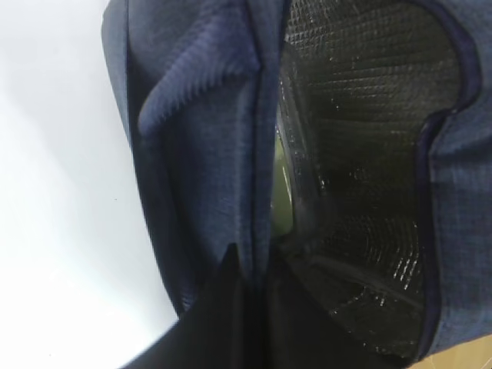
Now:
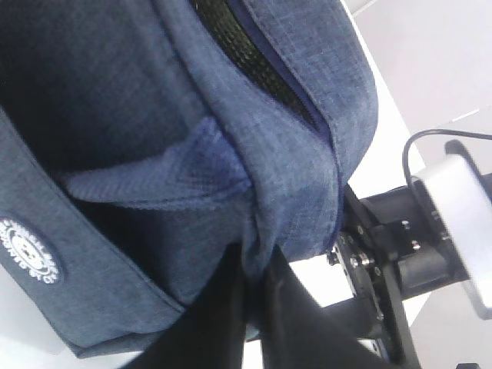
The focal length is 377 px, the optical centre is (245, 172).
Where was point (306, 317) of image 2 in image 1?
on the gripper
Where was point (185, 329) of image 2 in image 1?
on the gripper
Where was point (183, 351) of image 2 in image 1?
on the gripper
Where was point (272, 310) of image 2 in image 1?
on the gripper
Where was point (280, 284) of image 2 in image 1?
on the gripper
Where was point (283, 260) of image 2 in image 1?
on the gripper
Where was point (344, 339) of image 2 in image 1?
on the gripper
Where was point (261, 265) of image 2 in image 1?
on the gripper
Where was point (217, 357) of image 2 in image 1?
on the gripper
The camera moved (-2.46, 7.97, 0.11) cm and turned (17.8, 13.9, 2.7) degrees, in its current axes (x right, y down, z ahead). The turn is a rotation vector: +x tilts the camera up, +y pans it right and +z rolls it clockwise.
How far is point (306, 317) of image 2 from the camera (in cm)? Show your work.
In image 1: it moves with the camera, so can't triangulate
Depth ~ 7.8 cm
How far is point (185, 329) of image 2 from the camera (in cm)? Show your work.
In image 1: it moves with the camera, so can't triangulate
Depth ~ 7.3 cm
